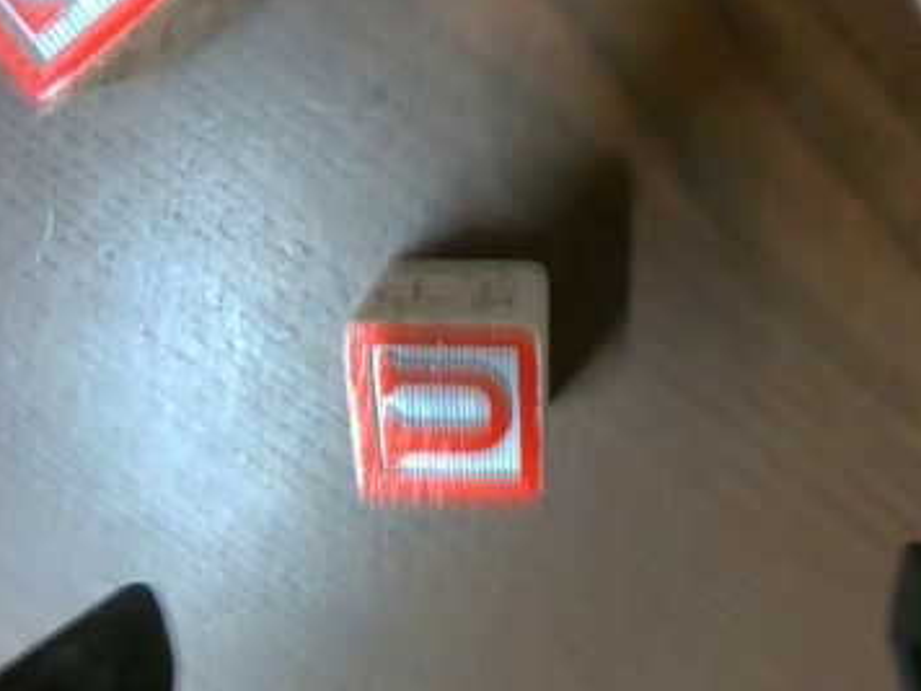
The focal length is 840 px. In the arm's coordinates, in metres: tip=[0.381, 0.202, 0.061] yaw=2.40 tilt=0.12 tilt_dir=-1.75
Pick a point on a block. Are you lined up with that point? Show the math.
Block: pixel (446, 335)
Where the gripper would land: (521, 472)
Offset right in the image ≈ -0.011 m
Offset up in the image ≈ 0.022 m
Image right, in the arm's axes = (cos(yaw), sin(yaw)) = (cos(2.40), sin(2.40)) = (-0.737, 0.675)
Image up, in the arm's axes = (-sin(yaw), cos(yaw)) = (-0.675, -0.737)
Move = offset right · image right + offset up · image up = -0.011 · (-0.737, 0.675) + 0.022 · (-0.675, -0.737) = (-0.007, -0.024) m
New position = tip + move = (0.381, 0.202) + (-0.007, -0.024) = (0.374, 0.178) m
Length of the move = √((-0.007)² + (-0.024)²) = 0.025 m
Lined up (within 0.02 m)? 0.025 ≥ 0.02, so no
